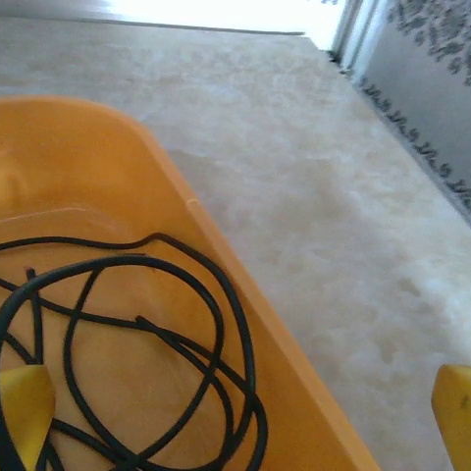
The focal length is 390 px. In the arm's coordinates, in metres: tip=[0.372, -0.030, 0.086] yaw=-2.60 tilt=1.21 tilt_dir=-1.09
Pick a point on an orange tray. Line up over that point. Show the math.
Orange tray: at (31, 166)
Spot straight below the gripper: (231, 422)
Gap right in the picture ≈ -0.100 m
Gap up in the picture ≈ 0.117 m
Picture right, in the arm's axes = (cos(yaw), sin(yaw)) = (cos(-2.60), sin(-2.60)) = (-0.857, -0.516)
Picture up, in the arm's axes = (-sin(yaw), cos(yaw)) = (0.516, -0.857)
Move = gap right × picture right + gap up × picture up = -0.100 × (-0.857, -0.516) + 0.117 × (0.516, -0.857) = (0.146, -0.049) m
New position = tip + move = (0.372, -0.030) + (0.146, -0.049) = (0.518, -0.079) m
Length of the move = √(0.146² + (-0.049)²) = 0.154 m
Already lined up (within 0.02 m)? 0.154 ≥ 0.02, so no
